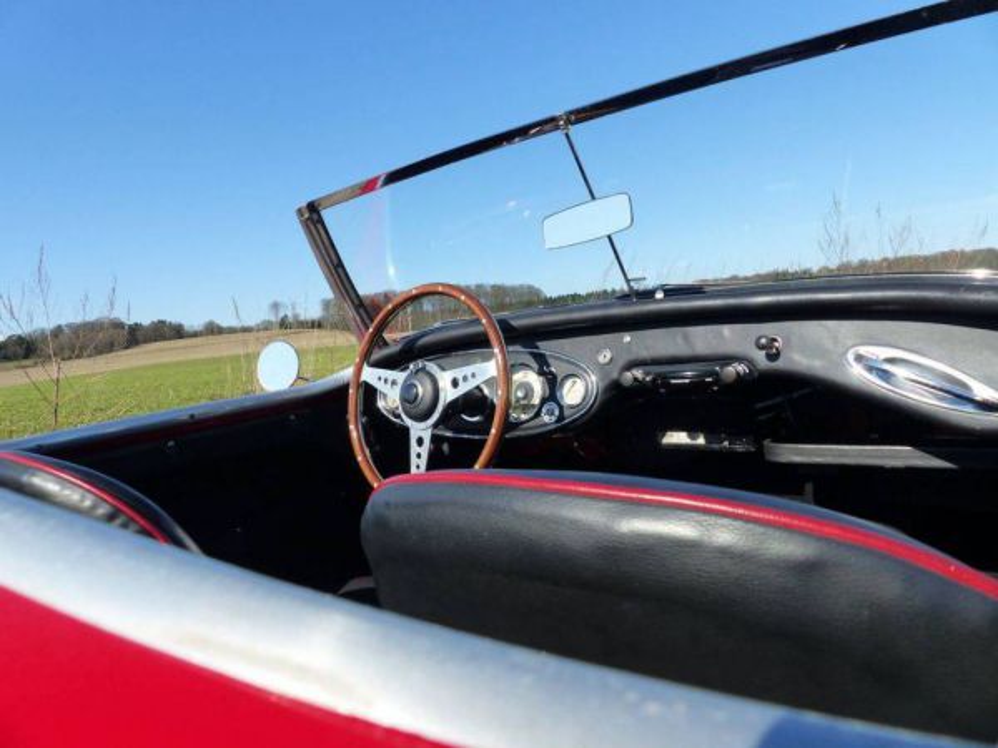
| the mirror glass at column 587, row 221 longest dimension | 0.17 m |
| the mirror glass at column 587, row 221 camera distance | 2.06 m |
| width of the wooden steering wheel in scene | 0.38 m |
